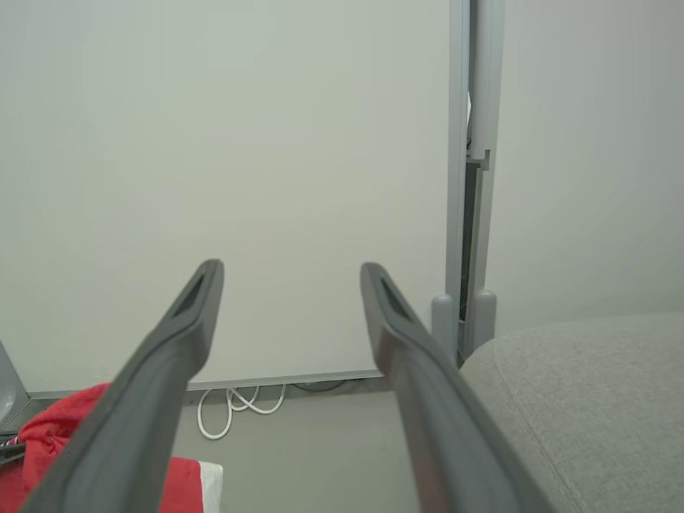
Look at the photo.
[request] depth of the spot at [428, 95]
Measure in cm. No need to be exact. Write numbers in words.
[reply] Fifty-six centimetres.
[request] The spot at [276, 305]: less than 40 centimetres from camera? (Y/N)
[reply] N.
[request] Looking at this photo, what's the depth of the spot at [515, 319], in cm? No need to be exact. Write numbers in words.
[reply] Seventy-three centimetres.
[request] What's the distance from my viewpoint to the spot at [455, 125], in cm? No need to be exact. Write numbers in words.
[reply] Fifty-eight centimetres.
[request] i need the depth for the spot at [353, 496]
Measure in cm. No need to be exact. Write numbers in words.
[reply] Fifty-eight centimetres.
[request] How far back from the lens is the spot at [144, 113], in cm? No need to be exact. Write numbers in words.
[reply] Fifty-three centimetres.
